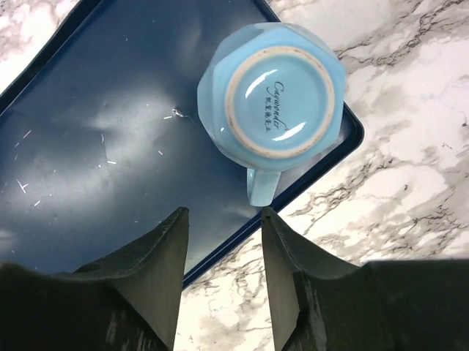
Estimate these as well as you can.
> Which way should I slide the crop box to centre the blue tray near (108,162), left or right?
left
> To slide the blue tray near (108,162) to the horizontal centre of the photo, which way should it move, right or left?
right
